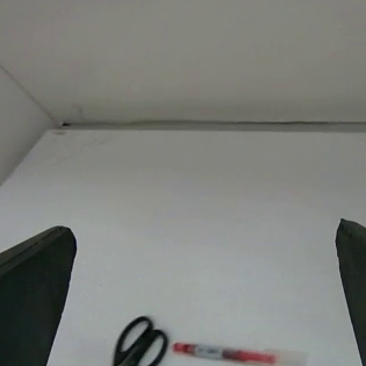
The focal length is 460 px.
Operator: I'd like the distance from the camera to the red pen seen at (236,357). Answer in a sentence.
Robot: The red pen seen at (236,357) lies at roughly 434 mm from the camera.
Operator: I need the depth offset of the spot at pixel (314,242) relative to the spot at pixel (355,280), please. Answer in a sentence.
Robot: The extra depth of the spot at pixel (314,242) over the spot at pixel (355,280) is 350 mm.
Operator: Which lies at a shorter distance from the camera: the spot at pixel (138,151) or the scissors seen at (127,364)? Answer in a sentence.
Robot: Out of the spot at pixel (138,151) and the scissors seen at (127,364), closest to the camera is the scissors seen at (127,364).
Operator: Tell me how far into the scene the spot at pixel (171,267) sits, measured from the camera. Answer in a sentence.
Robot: The camera is separated from the spot at pixel (171,267) by 554 mm.
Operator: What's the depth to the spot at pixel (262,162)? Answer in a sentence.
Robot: Measured from the camera, the spot at pixel (262,162) is 596 mm away.
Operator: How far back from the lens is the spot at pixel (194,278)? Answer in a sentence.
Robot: From the look of it, the spot at pixel (194,278) is 526 mm from the camera.
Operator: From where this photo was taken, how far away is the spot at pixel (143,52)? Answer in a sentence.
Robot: In this image, the depth of the spot at pixel (143,52) is roughly 672 mm.
